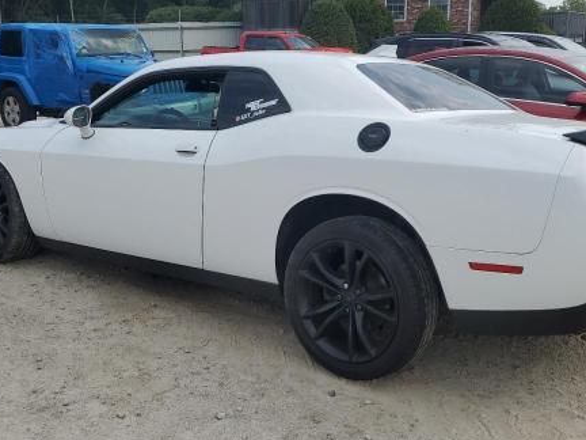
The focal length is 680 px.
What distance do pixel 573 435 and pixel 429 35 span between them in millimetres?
12447

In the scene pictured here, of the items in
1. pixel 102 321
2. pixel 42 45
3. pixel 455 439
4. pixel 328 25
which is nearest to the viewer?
pixel 455 439

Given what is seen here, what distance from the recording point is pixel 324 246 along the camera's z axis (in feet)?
10.5

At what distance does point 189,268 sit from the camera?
384 centimetres

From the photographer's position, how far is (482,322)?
2.91 metres

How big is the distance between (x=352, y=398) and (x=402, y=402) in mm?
228

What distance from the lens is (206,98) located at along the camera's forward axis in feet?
12.4

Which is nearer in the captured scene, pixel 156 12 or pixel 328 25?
pixel 328 25

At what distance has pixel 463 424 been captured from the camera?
2949 mm

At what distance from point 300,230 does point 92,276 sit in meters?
1.98

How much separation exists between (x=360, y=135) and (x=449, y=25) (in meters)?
28.5

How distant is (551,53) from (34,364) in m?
5.45

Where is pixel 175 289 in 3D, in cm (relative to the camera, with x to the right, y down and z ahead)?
(-77, 46, 451)

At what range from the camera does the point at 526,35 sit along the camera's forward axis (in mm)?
16027

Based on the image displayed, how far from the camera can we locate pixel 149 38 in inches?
1147

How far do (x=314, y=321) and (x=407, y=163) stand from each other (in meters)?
0.92

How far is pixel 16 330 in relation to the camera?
12.8 ft

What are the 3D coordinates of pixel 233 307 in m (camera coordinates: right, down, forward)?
(-0.37, 0.54, 4.25)

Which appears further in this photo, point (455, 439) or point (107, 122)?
point (107, 122)

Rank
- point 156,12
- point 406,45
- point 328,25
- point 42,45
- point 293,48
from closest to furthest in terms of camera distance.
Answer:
1. point 42,45
2. point 406,45
3. point 293,48
4. point 328,25
5. point 156,12

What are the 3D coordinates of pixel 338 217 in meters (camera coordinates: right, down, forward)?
(0.22, -0.01, 3.22)

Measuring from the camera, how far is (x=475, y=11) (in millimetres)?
31084

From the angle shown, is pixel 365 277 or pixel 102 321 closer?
pixel 365 277
